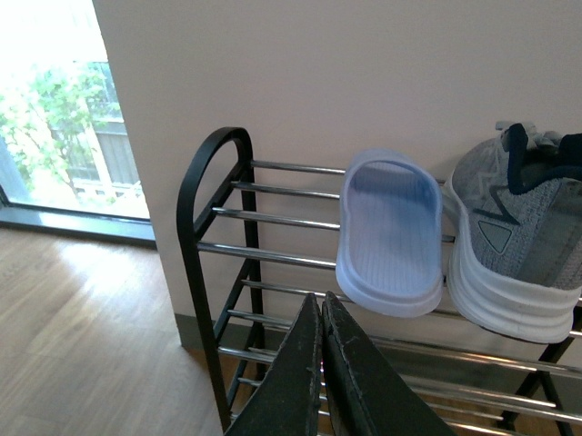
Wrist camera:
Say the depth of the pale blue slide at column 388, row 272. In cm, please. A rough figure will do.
Roughly 28 cm.
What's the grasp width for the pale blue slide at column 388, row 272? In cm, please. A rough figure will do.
Roughly 9 cm.
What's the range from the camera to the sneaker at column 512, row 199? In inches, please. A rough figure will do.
Roughly 9 in.
